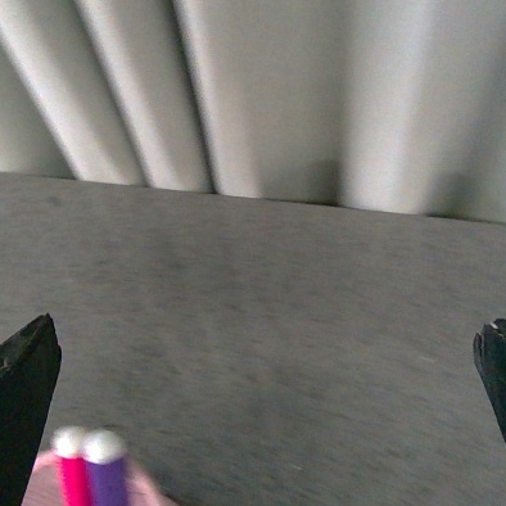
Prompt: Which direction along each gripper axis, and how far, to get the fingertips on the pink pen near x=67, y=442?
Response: Left: 69 mm / down: 111 mm / forward: 56 mm.

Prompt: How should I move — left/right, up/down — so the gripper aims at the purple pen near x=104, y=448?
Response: Left: 52 mm / down: 109 mm.

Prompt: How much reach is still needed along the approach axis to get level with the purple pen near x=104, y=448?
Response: 52 mm.

